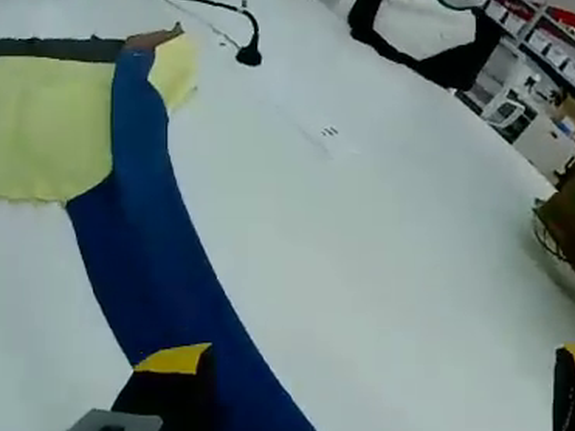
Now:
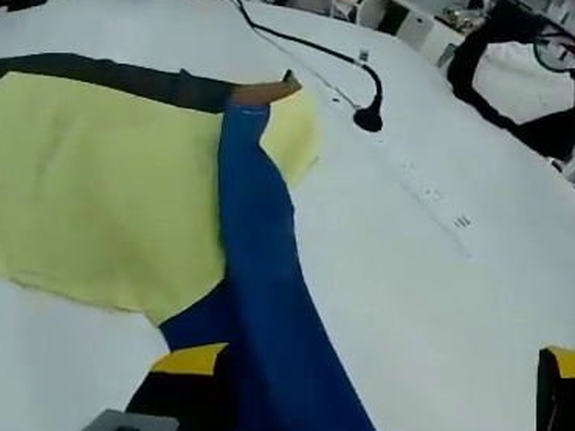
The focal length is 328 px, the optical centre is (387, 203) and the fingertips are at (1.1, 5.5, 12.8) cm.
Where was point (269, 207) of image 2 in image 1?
[148, 120]
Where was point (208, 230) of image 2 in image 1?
[101, 142]
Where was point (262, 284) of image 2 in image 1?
[140, 177]
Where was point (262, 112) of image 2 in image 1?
[147, 54]
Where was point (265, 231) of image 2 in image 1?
[144, 138]
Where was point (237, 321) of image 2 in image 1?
[119, 201]
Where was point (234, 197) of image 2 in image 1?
[123, 117]
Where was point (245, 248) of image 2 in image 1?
[128, 151]
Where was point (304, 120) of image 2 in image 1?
[185, 58]
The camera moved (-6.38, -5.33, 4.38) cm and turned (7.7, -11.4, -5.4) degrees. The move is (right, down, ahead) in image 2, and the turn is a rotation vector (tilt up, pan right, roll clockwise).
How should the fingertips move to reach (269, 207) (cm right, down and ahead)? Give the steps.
Match in image 1: (148, 120)
Lens distortion: too large to triangulate
Depth ≈ 20.7 cm
Right of the camera ≈ -7.8 cm
Down from the camera ≈ 0.2 cm
From the fingertips = (right, down, depth) - fingertips = (-7.8, 0.2, 20.7) - (1.1, 5.5, 12.8) = (-8.9, -5.3, 7.9) cm
Between the fingers? no
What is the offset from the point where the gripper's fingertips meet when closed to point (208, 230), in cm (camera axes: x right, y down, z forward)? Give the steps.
Match in image 1: (101, 142)
Lens distortion: too large to triangulate
Depth ≈ 17.7 cm
Right of the camera ≈ -10.8 cm
Down from the camera ≈ 1.6 cm
From the fingertips = (right, down, depth) - fingertips = (-10.8, 1.6, 17.7) - (1.1, 5.5, 12.8) = (-11.9, -3.9, 4.9) cm
Between the fingers? no
